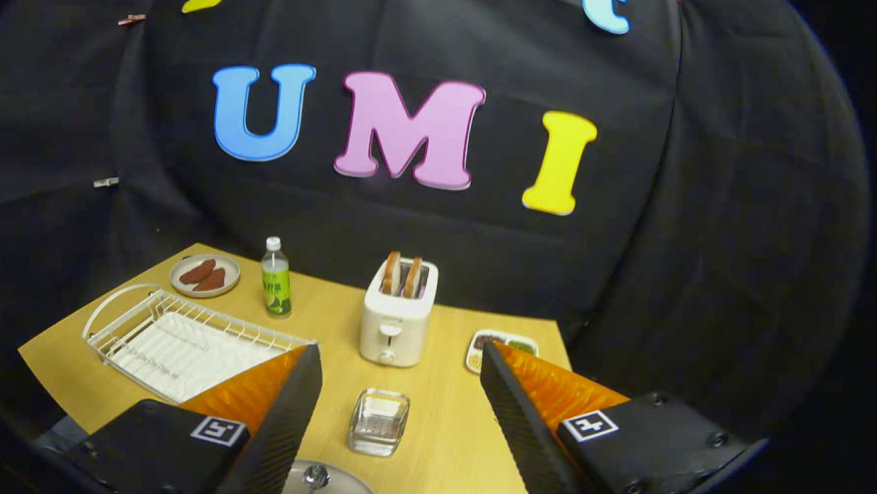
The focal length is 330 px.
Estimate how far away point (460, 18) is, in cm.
65.4
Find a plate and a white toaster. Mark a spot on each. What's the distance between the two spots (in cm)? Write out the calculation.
Plate: at (190, 261), depth ≈ 76.7 cm
White toaster: at (393, 318), depth ≈ 51.6 cm
Difference in the image plane ≈ 58.1 cm
Depth difference = 76.7 - 51.6 = 25.1 cm
Total distance = sqrt(difference in the image plane^2 + depth difference^2) = sqrt(58.1^2 + 25.1^2) = 63.3 cm
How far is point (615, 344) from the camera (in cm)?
77.7
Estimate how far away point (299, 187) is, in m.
0.846
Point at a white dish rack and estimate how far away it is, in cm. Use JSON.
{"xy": [177, 346], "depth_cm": 47.9}
